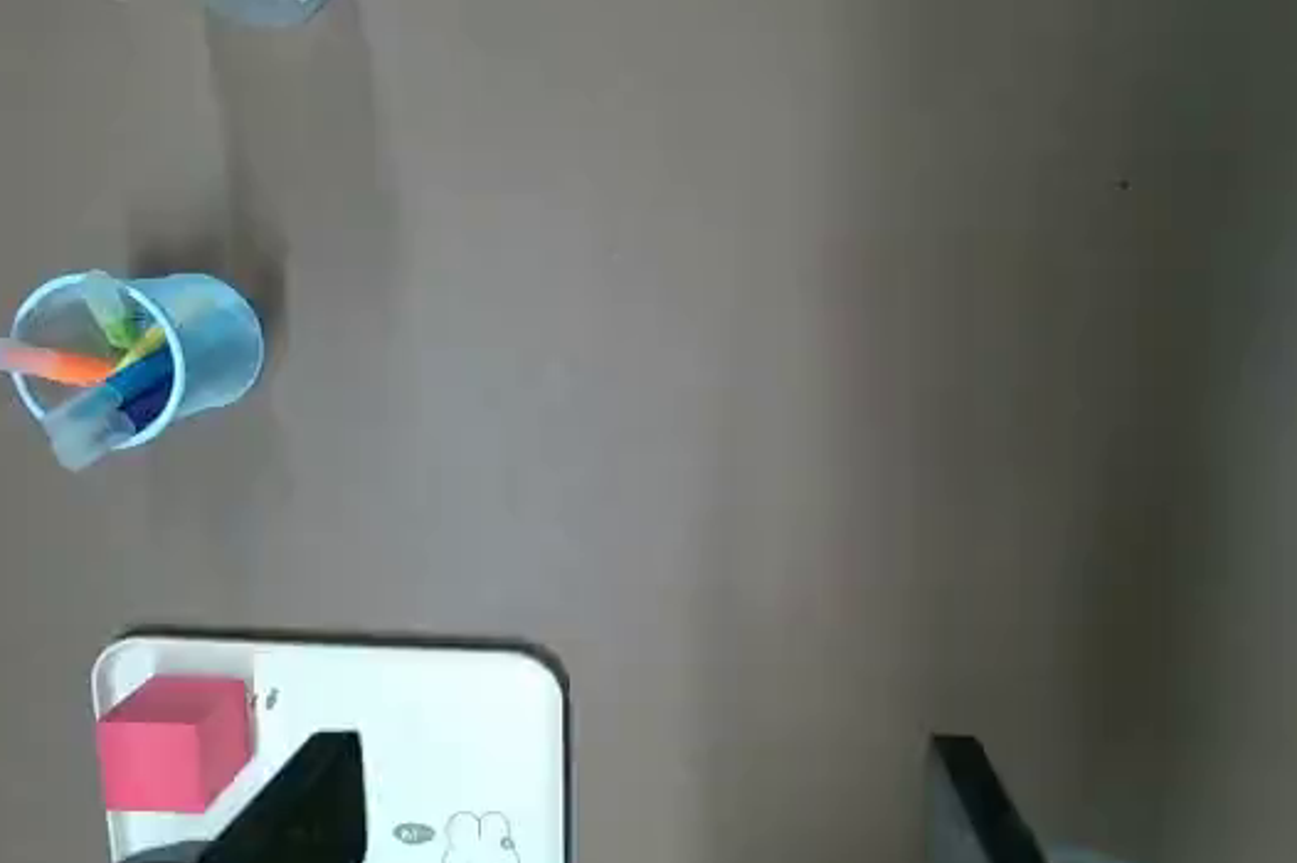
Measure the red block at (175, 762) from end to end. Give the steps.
True size ~ 8.3 cm
Edge pixels: (175, 676), (175, 812)
Size in the image = 812 - 676 = 136 px
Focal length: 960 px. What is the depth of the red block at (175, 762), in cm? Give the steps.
Depth = focal length * true size / size in the image = 960 * 8.3 / 136 = 58.6 cm
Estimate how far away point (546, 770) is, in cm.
62.9
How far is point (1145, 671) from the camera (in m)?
0.61
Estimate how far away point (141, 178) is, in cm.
55.7
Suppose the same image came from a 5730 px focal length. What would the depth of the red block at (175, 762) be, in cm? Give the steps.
Depth = focal length * true size / size in the image = 5730 * 8.3 / 136 = 349.7 cm
